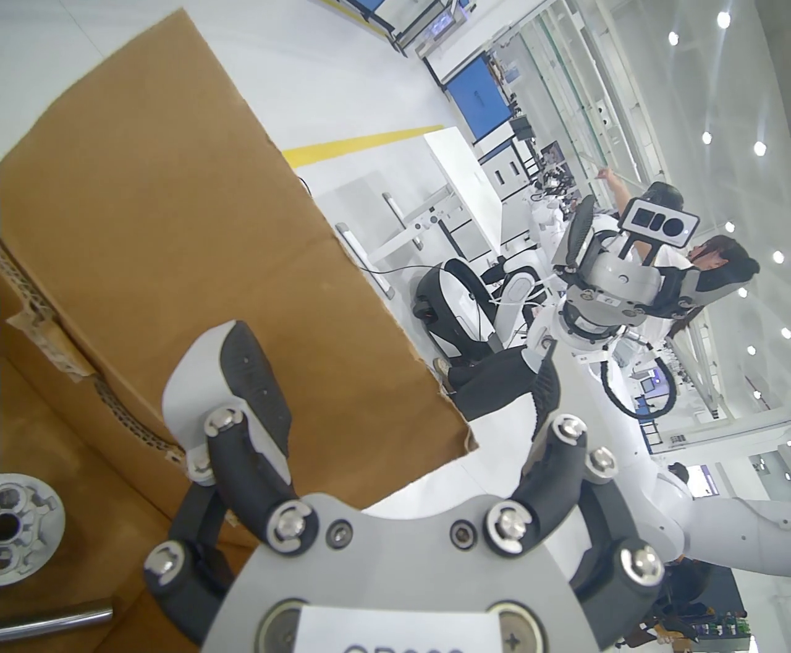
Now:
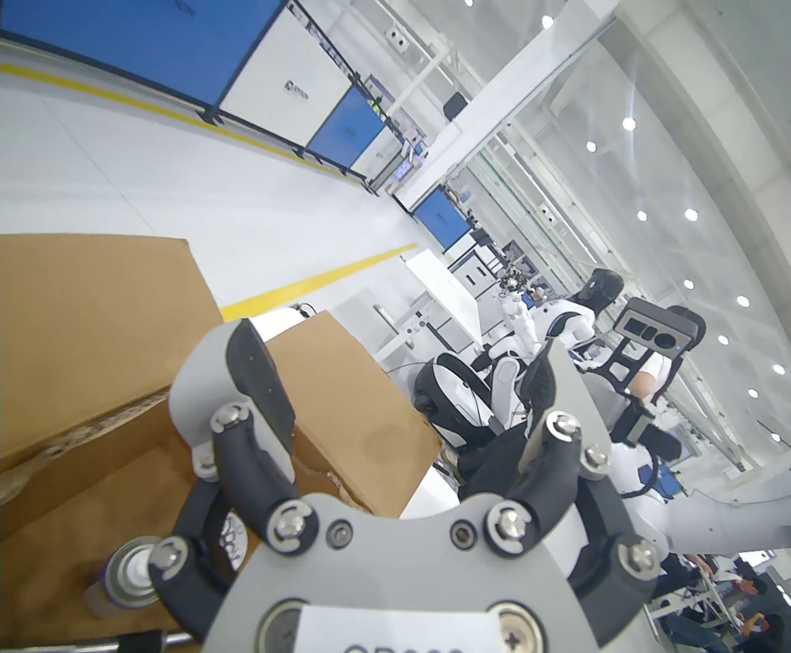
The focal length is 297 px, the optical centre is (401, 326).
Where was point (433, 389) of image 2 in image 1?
[436, 296]
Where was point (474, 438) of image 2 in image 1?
[470, 351]
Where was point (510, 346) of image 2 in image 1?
[529, 261]
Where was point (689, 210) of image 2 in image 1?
[759, 143]
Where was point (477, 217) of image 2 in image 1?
[521, 104]
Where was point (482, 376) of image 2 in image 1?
[491, 289]
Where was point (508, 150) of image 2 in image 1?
[575, 22]
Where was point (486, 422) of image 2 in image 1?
[485, 337]
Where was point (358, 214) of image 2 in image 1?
[378, 76]
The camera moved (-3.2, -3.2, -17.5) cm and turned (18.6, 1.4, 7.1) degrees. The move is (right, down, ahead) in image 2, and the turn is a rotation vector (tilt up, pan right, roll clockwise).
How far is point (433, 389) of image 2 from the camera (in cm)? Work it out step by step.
Same point in image 1: (436, 296)
Lens distortion: small
With the camera's turn undone = (436, 296) rotated by (-18.6, -1.4, -7.1) degrees = (431, 390)
Shift in x = 431 - 433 = -2 px, too small to triangulate
Estimated depth ≈ 187.4 cm
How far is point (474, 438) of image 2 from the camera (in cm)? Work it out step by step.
Same point in image 1: (470, 351)
Lens distortion: small
With the camera's turn undone = (470, 351) rotated by (-18.6, -1.4, -7.1) degrees = (477, 444)
Shift in y = 444 - 438 = 6 px, too small to triangulate
Estimated depth ≈ 186.9 cm
